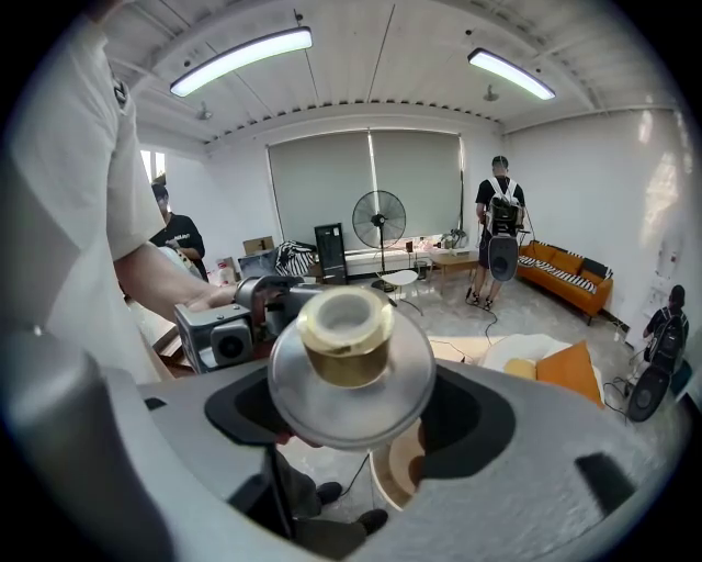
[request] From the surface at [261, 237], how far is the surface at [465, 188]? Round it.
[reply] ~408 cm
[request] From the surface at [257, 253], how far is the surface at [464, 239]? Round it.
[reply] ~389 cm
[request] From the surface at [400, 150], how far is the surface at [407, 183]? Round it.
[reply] ~62 cm
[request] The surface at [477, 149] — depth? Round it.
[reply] Maybe 224 cm.
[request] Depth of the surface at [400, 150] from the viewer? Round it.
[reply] Looks like 251 cm.
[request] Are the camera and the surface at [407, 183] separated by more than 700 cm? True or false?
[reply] false
